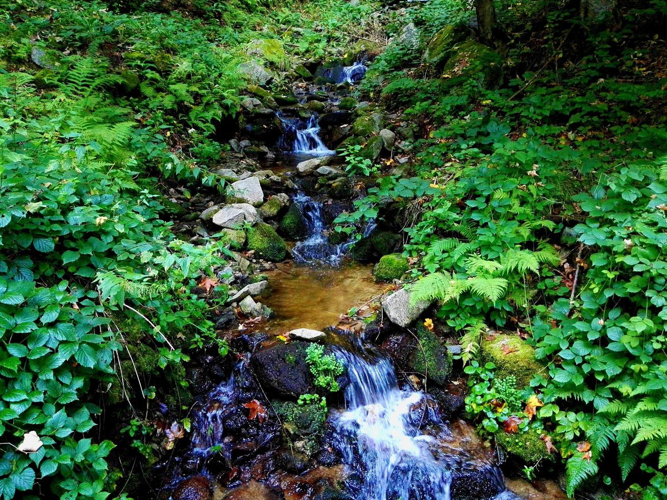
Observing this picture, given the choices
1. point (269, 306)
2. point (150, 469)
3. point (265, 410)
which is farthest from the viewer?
point (269, 306)

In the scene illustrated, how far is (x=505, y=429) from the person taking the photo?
3553 millimetres

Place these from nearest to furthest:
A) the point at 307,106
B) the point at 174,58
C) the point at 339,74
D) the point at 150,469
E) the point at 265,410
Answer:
the point at 150,469, the point at 265,410, the point at 174,58, the point at 307,106, the point at 339,74

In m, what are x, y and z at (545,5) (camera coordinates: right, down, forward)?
(4.54, -5.23, 7.79)

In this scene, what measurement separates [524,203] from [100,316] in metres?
4.69

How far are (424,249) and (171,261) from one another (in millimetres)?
3294

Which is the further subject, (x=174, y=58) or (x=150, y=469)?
(x=174, y=58)

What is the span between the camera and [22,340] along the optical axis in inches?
92.6

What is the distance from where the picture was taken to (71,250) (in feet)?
10.1

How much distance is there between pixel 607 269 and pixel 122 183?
489 cm

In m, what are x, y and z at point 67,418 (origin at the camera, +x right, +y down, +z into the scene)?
(-1.68, 1.06, 2.29)

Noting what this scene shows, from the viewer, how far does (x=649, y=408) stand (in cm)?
280

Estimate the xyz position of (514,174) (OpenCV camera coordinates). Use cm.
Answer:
(232, -97, 467)

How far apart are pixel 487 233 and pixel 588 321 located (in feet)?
4.52

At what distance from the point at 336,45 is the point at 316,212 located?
10390 mm

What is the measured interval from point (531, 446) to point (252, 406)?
8.99 ft

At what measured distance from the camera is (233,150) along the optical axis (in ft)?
28.1

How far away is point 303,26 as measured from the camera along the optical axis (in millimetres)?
15328

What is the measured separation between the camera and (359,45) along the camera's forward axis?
14.1 m

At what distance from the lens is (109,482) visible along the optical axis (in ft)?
8.98

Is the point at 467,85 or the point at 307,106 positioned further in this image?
the point at 307,106

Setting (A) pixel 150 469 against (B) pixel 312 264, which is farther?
(B) pixel 312 264

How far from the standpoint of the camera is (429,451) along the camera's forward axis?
364 cm
